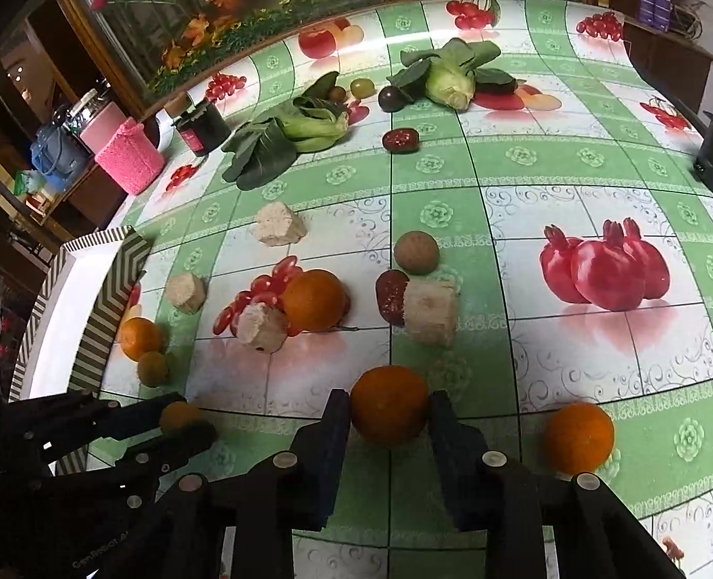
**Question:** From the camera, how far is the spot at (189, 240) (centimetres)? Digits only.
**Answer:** 25.9

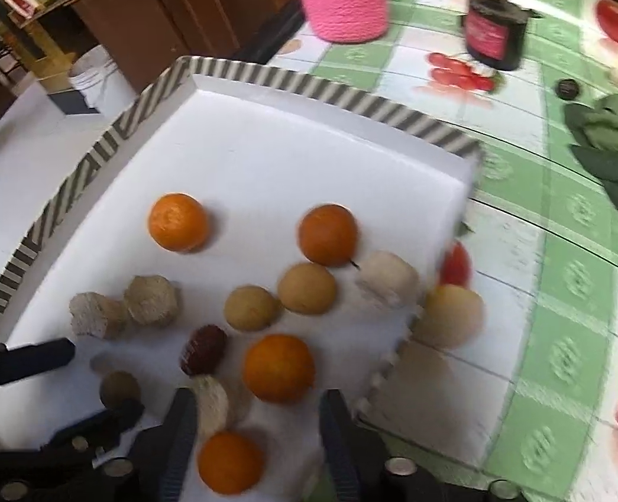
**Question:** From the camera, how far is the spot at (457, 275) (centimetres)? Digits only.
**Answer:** 18.4

